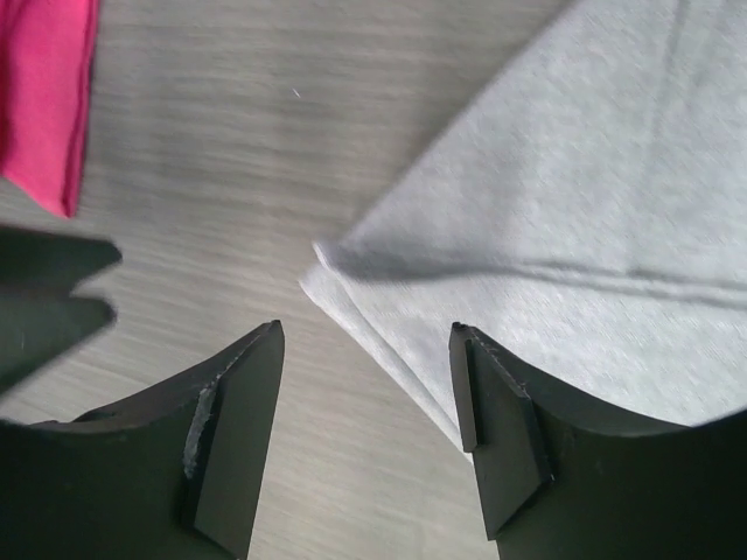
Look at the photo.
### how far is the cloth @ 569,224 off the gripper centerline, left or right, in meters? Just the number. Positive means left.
-0.087

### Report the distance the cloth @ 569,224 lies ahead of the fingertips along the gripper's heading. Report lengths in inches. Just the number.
2.6

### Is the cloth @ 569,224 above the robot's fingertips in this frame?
yes

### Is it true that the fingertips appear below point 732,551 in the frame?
no

